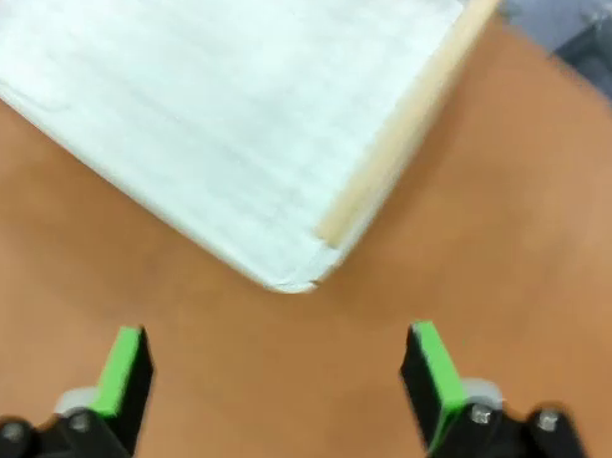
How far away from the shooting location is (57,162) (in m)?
0.380

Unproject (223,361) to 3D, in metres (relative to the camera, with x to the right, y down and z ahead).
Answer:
(-0.066, 0.107, 0.349)

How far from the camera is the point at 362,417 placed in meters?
0.338

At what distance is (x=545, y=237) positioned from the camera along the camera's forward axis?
0.363m

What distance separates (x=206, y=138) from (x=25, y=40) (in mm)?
246

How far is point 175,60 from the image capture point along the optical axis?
1.258 feet

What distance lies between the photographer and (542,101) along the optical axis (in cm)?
38.8

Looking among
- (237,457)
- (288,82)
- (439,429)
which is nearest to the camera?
(439,429)

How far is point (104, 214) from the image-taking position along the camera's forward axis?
37.1cm

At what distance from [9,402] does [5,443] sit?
0.359 meters

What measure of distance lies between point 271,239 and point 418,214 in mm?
123

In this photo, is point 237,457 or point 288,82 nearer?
point 237,457

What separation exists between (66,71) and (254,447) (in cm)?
38.9

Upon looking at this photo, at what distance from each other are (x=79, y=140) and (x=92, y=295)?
0.142 m

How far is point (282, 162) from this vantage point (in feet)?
1.194

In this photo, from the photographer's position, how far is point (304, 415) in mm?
340

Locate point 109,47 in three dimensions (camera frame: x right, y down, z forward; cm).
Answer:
(-19.0, -17.8, 38.6)

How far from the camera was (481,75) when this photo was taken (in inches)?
15.45

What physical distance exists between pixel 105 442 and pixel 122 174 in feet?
1.033

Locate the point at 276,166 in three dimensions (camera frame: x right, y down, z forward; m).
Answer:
(-0.024, -0.051, 0.364)

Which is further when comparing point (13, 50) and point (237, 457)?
point (13, 50)

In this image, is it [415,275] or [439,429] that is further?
[415,275]

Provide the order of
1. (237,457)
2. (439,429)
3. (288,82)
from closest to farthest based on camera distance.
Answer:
(439,429)
(237,457)
(288,82)
